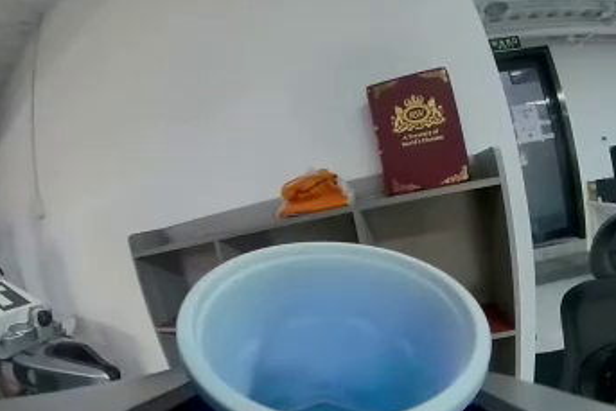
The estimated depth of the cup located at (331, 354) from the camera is 9.9 cm.
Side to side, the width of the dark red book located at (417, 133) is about 15.8 cm.
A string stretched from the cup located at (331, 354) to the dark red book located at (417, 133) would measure 47.0 cm.
